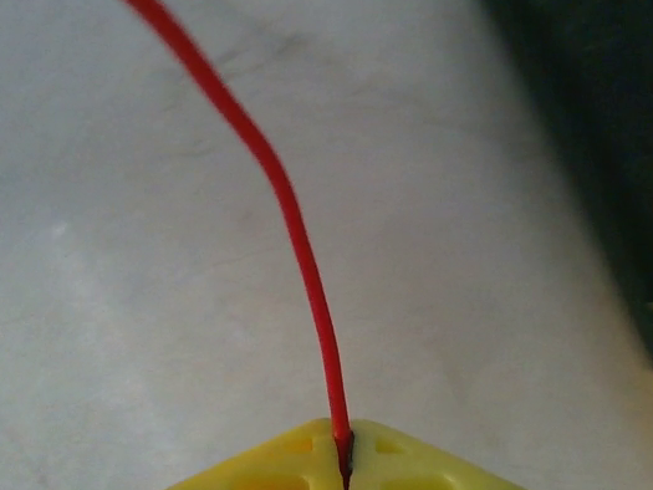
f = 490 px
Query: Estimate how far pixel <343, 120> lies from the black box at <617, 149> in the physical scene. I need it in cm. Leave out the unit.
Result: 7.0
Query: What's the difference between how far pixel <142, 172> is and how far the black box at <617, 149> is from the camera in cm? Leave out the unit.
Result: 5.2
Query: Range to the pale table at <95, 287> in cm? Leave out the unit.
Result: 14.9
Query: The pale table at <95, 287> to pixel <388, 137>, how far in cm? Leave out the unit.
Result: 9.8
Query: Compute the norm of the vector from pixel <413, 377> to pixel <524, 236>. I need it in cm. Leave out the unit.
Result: 4.9
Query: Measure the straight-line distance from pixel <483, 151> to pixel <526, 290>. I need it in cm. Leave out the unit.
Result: 4.0
